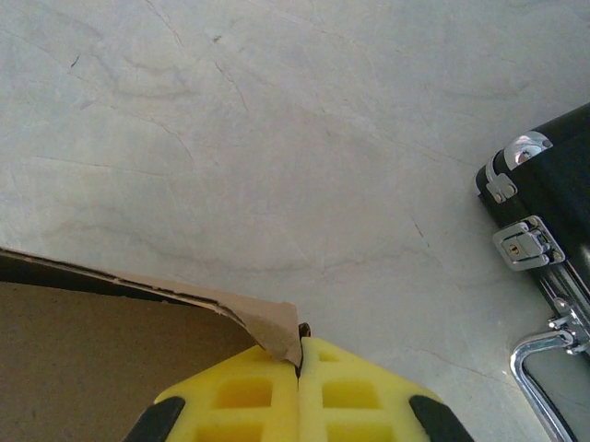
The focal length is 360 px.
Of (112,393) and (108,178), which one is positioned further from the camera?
(108,178)

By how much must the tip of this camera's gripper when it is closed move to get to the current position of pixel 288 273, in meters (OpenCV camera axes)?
(-0.003, -0.002, 0.140)

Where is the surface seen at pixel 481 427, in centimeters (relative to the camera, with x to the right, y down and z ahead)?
(10.9, 11.7, 20.4)

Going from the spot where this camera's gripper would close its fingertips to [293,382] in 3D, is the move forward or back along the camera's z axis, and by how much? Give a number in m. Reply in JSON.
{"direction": "back", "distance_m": 0.024}

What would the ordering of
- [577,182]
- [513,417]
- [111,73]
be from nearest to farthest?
[577,182]
[513,417]
[111,73]

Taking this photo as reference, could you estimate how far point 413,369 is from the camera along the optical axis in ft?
0.70

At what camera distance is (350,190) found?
0.803 feet

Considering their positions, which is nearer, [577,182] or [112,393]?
[577,182]

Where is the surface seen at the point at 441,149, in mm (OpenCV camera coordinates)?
(104, -50, 249)

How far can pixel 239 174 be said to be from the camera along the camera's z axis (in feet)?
0.83

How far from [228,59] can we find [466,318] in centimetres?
24.8

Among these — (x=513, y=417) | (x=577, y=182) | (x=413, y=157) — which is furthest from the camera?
(x=413, y=157)

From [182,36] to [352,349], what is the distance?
0.27 metres

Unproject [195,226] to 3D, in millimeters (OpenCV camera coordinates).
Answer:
(-64, 3, 244)

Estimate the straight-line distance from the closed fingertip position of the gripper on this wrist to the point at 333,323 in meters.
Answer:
0.14

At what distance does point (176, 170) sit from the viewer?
25.5cm

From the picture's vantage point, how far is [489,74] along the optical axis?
262 mm

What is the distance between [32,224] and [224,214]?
136mm

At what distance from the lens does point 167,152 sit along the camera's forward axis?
0.851ft

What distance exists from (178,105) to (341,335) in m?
0.20

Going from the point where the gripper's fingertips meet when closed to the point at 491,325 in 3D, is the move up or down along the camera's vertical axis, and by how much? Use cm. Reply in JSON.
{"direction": "down", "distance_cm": 2.8}

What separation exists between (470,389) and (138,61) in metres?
0.32

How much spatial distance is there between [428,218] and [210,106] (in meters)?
0.17

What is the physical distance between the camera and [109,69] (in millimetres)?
281

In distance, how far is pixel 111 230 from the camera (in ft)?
0.81

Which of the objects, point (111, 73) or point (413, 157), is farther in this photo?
point (111, 73)

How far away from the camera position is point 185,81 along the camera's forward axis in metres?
0.27
